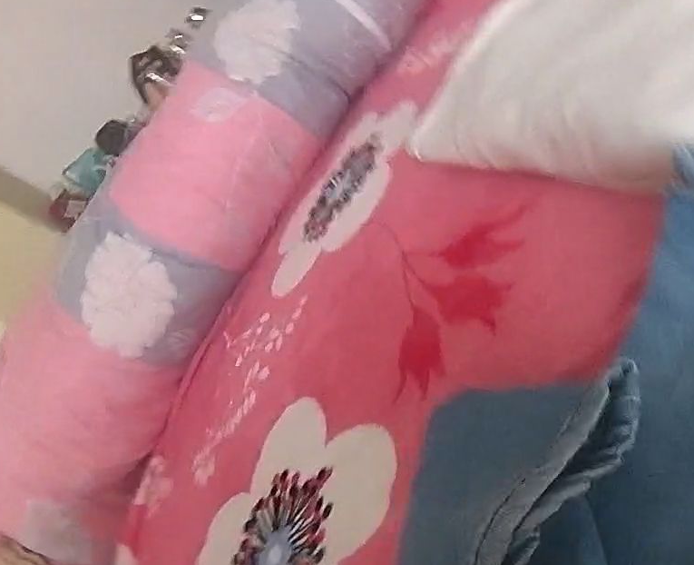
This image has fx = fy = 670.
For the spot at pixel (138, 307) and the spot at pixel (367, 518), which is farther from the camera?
The spot at pixel (138, 307).
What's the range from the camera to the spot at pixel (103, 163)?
89.7 in.
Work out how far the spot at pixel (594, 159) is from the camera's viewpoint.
11.6 in.
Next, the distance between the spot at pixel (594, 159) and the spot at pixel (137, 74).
92.2 in.
